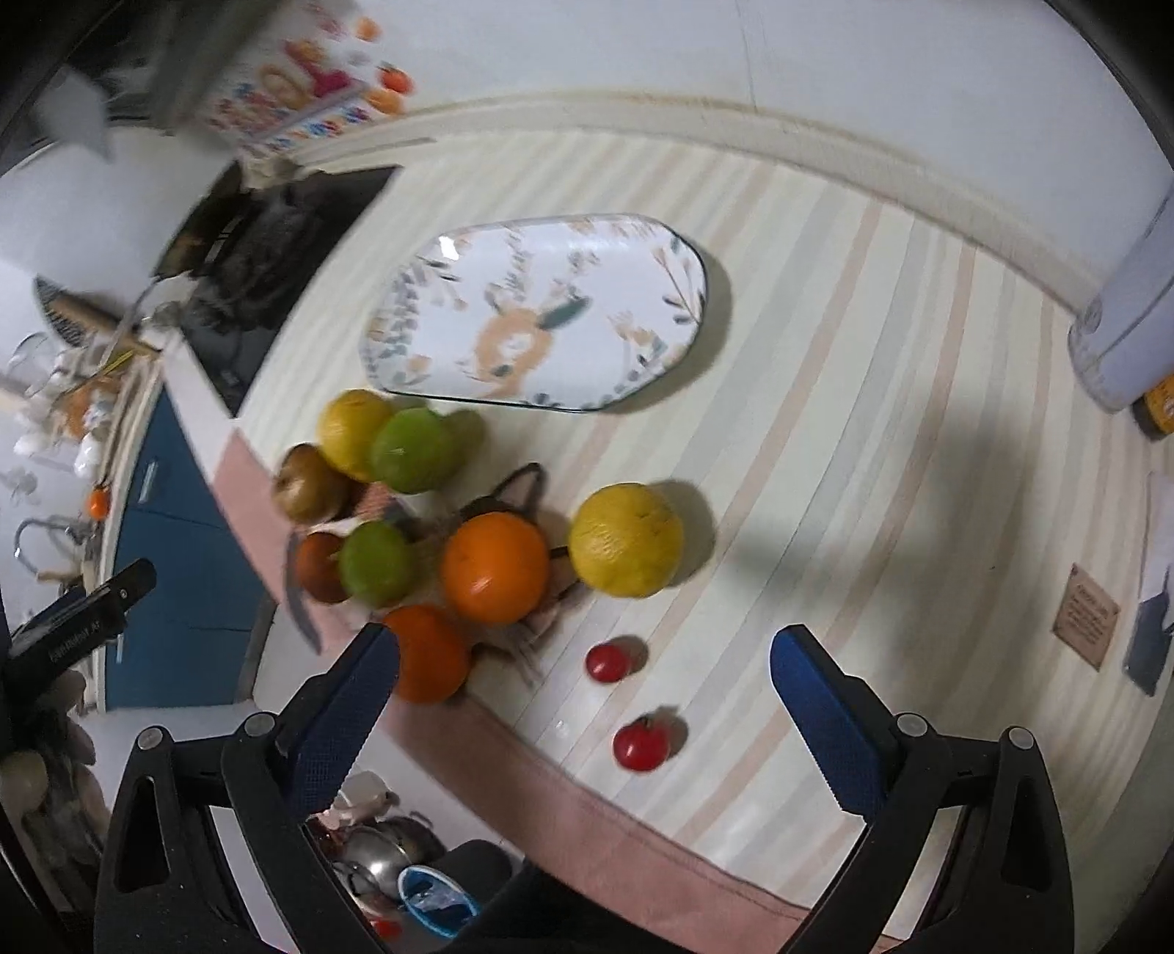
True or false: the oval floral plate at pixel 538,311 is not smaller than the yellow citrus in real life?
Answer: true
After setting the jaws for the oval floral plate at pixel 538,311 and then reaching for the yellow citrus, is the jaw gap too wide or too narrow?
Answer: too wide
